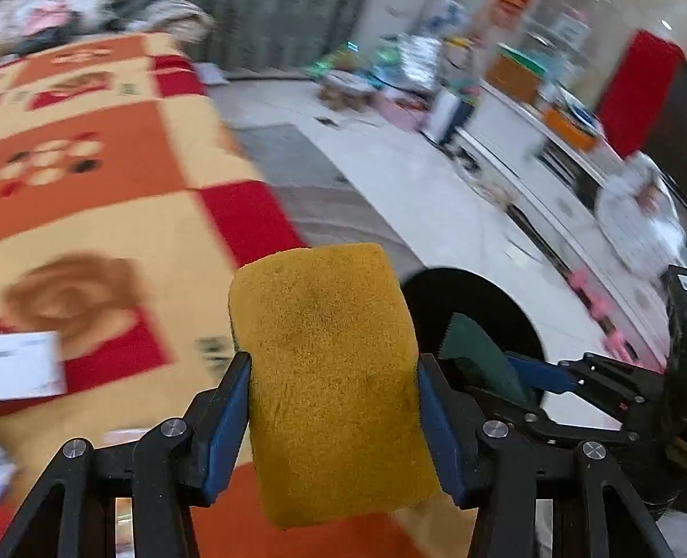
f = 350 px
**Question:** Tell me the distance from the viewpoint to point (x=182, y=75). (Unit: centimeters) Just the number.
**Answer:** 52.7

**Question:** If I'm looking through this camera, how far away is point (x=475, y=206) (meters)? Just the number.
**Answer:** 1.486

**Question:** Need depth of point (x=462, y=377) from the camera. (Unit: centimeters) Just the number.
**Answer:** 18.4

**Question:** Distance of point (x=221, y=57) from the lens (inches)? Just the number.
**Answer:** 66.6

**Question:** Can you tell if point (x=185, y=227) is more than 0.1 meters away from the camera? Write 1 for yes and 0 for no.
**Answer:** 1

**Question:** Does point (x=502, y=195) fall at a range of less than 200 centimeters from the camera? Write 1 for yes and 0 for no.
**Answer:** 1

